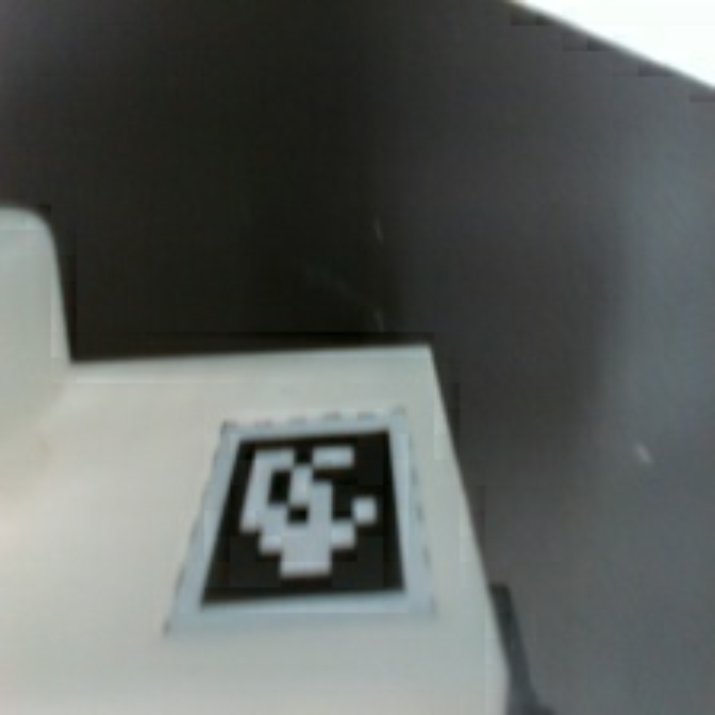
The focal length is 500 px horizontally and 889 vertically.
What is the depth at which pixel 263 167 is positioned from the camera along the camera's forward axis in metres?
0.089

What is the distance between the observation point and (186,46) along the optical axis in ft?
0.276

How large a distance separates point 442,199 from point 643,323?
0.043m

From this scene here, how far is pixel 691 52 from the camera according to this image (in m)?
0.089

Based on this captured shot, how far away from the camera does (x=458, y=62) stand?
88mm

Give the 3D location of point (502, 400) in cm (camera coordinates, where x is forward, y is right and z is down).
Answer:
(10.1, 2.8, 0.5)

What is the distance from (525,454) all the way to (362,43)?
56 millimetres

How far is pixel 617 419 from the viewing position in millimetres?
104

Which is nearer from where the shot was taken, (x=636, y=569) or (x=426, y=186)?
(x=426, y=186)

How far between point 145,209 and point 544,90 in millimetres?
71

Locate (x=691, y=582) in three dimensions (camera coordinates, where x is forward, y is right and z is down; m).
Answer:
(0.113, 0.074, 0.029)

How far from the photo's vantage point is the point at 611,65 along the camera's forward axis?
3.51 inches

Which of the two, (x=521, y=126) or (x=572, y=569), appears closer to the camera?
(x=521, y=126)

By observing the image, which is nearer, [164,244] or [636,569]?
[164,244]

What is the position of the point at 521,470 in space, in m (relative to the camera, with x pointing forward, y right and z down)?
(0.105, 0.033, 0.014)

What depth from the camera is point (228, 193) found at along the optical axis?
0.089 meters

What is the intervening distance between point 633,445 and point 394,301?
0.176 ft

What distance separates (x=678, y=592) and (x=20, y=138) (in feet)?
0.464

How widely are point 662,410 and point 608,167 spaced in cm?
3.3

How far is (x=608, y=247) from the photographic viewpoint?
9.6 cm

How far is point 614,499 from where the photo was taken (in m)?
0.108
